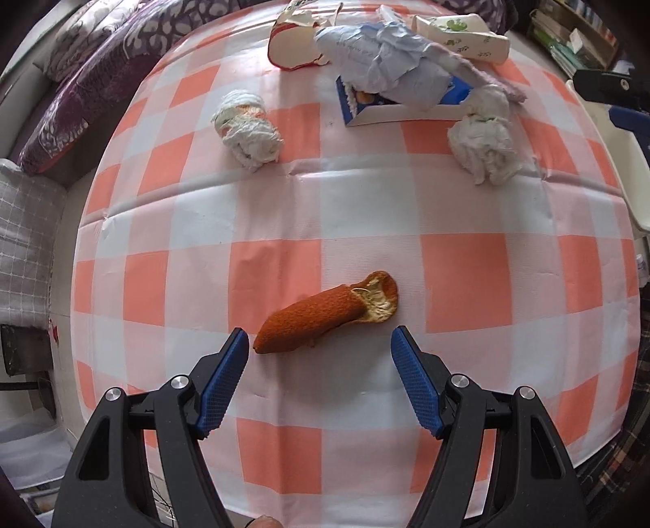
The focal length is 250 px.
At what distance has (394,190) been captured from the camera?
139mm

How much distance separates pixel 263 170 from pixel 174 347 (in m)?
0.135

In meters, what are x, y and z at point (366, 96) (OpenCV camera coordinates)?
(0.030, -0.113, 0.134)

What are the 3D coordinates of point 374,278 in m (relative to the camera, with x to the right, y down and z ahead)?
(0.028, 0.005, 0.128)

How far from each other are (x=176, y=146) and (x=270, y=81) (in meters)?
0.103

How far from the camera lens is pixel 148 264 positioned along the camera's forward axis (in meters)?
0.160

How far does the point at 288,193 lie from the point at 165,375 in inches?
6.02

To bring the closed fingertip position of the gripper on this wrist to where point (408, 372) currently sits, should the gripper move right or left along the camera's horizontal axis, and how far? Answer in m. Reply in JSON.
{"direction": "right", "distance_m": 0.037}

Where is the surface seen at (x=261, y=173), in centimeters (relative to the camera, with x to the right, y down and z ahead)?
(-3.9, -6.4, 15.6)

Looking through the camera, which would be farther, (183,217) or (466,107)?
(183,217)

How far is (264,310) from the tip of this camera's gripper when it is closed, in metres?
0.034

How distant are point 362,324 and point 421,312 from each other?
32mm

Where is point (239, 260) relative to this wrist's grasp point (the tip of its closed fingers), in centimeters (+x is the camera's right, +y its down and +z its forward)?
(-4.9, -4.0, 1.6)

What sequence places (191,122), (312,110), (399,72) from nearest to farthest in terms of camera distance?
1. (399,72)
2. (312,110)
3. (191,122)

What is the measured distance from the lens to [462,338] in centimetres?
11.8

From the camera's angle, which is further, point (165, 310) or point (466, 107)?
point (165, 310)

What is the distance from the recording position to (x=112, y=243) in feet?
0.568

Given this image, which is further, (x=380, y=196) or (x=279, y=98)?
(x=279, y=98)

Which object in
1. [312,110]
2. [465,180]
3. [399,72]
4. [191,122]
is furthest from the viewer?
[191,122]

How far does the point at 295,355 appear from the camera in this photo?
0.432 feet

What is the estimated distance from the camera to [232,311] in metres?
0.142

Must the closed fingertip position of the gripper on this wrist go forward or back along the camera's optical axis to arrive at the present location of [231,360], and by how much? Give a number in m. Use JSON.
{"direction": "back", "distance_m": 0.037}

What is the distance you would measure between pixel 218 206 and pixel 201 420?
0.135 m

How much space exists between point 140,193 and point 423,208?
9.03 inches

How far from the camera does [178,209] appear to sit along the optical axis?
163 millimetres

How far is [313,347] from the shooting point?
0.131 meters

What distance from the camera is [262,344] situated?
12.6cm
